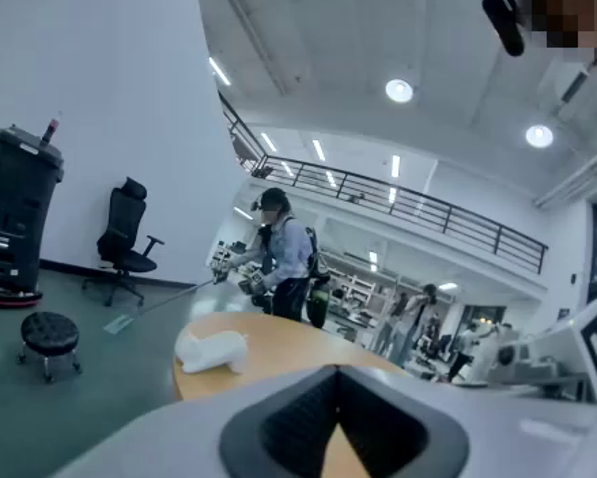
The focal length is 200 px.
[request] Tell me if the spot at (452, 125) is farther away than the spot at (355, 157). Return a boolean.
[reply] False
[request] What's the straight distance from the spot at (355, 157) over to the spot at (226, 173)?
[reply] About 9.5 feet
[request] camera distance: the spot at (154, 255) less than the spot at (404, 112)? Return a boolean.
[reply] True
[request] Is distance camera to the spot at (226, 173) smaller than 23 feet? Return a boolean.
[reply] True
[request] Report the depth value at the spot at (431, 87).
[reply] About 9.6 feet
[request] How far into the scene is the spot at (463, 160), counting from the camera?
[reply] About 10.5 feet
